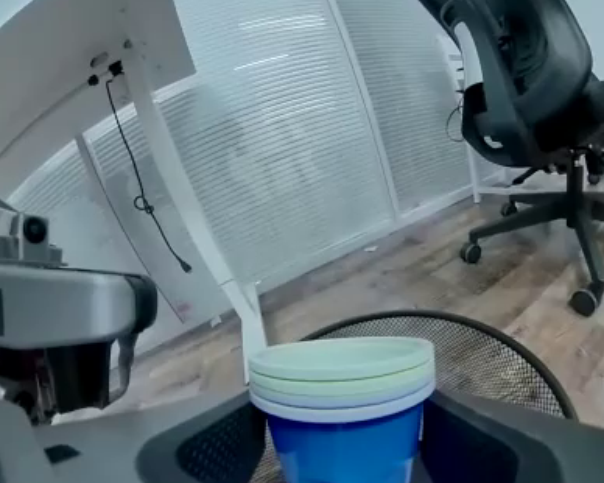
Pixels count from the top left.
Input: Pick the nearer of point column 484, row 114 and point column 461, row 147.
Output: point column 484, row 114
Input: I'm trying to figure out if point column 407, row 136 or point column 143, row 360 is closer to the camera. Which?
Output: point column 143, row 360
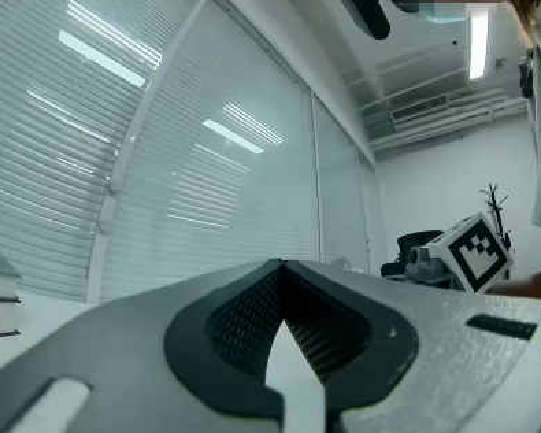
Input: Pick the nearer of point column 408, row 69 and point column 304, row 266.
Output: point column 304, row 266
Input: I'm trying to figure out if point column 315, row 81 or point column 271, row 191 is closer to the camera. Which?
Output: point column 271, row 191
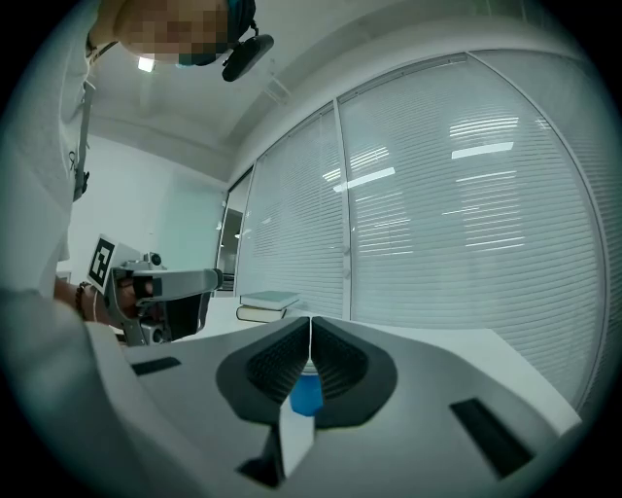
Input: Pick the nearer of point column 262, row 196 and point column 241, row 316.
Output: point column 241, row 316
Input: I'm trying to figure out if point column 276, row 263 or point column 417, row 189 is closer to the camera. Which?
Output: point column 417, row 189
